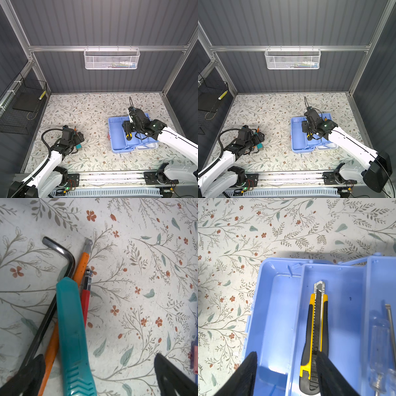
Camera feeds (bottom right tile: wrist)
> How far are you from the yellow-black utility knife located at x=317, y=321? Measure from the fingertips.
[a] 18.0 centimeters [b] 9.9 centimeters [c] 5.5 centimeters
b
